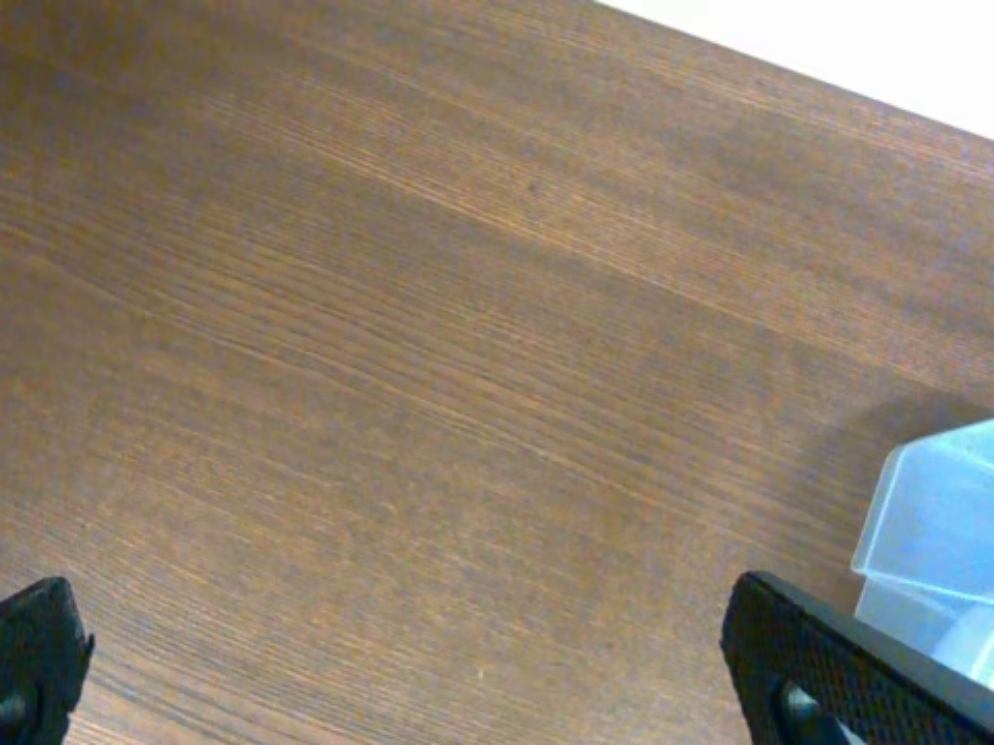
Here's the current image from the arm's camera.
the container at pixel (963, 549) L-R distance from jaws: right 253 millimetres
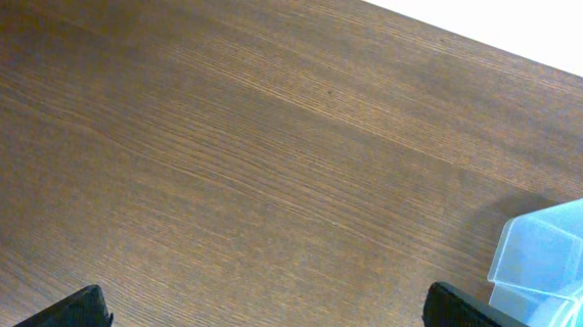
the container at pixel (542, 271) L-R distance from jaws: right 254 millimetres
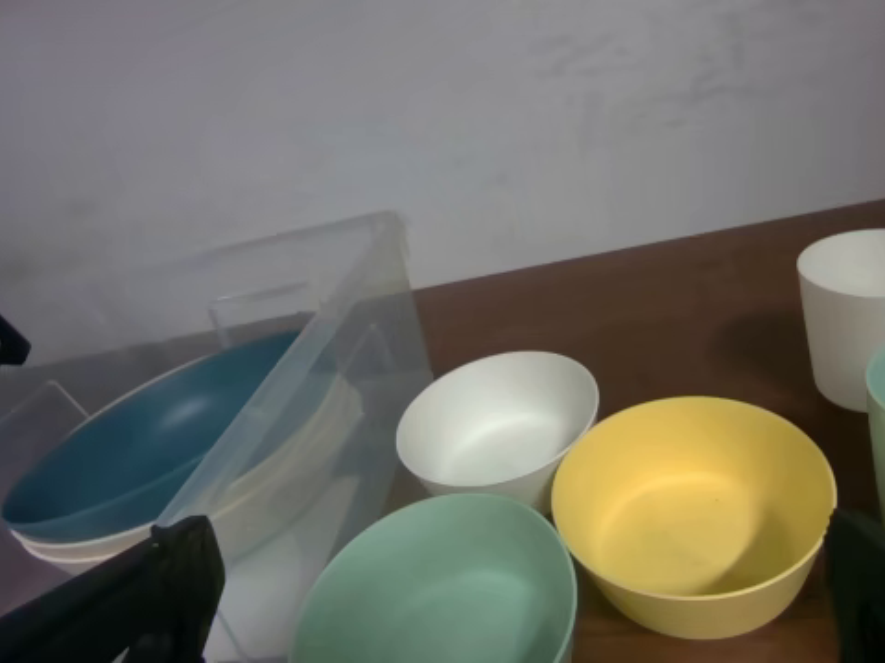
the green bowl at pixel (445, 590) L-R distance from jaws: left 32 millimetres
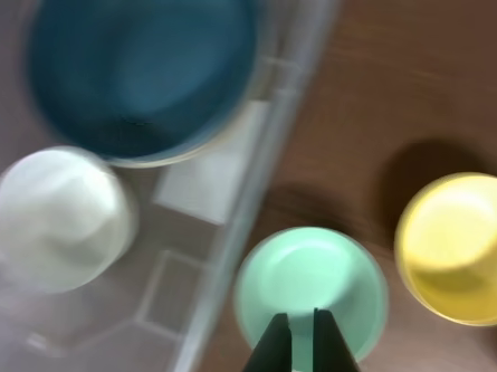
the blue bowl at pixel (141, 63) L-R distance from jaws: left 143 millimetres
